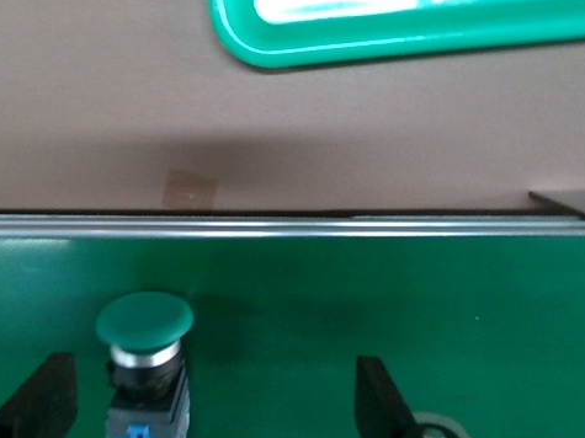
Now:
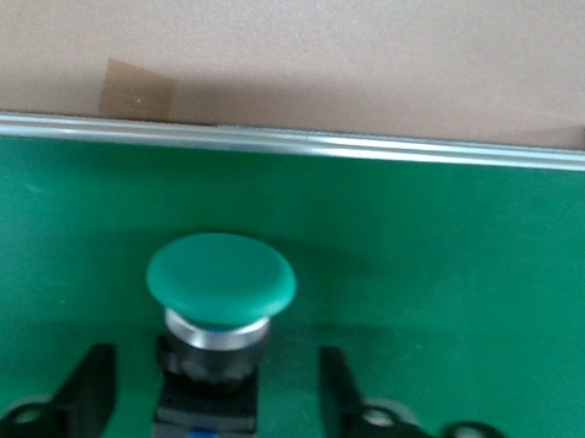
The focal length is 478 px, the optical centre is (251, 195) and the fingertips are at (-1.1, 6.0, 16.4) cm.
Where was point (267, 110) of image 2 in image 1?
[286, 195]
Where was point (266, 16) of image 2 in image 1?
[279, 131]
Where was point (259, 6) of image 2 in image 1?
[274, 125]
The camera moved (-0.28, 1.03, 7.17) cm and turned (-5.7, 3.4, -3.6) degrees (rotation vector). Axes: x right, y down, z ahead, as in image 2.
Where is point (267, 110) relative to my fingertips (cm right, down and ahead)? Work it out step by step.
Same point in image 1: (286, 195)
Lens distortion: small
With the camera's turn undone = (286, 195) rotated by (5.7, -3.4, 3.6) degrees = (259, 149)
Parallax in y = 149 - 110 = 39 px
Pixels from centre = 149 - 195 = -46 px
Depth = (focal length × move down - pixels from centre × move ahead) / parallax = (478 × 1.03 - (-46) × 7.17) / 39 = (492.34 - (-329.82)) / 39 = 822.16 / 39 = 21.1 cm
Right of the camera = (x - centre x) × depth / focal length = (267 - 251) × 21.1 / 478 = 0.7 cm
Down from the camera = (y - centre y) × depth / focal length = (110 - 195) × 21.1 / 478 = -3.8 cm
From the fingertips = (right, down, depth) - fingertips = (0.7, -3.8, 21.1) - (-1.1, 6.0, 16.4) = (1.8, -9.8, 4.7) cm
Between the fingers? no
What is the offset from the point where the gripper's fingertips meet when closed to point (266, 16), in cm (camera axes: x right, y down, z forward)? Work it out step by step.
Same point in image 1: (279, 131)
Lens distortion: small
With the camera's turn undone = (279, 131) rotated by (5.7, -3.4, 3.6) degrees = (256, 83)
Parallax in y = 83 - 16 = 67 px
Pixels from centre = 83 - 195 = -112 px
Depth = (focal length × move down - pixels from centre × move ahead) / parallax = (478 × 1.03 - (-112) × 7.17) / 67 = (492.34 - (-803.04)) / 67 = 1295.38 / 67 = 19.3 cm
Right of the camera = (x - centre x) × depth / focal length = (266 - 251) × 19.3 / 478 = 0.6 cm
Down from the camera = (y - centre y) × depth / focal length = (16 - 195) × 19.3 / 478 = -7.2 cm
From the fingertips = (right, down, depth) - fingertips = (0.6, -7.2, 19.3) - (-1.1, 6.0, 16.4) = (1.7, -13.2, 2.9) cm
Between the fingers? no
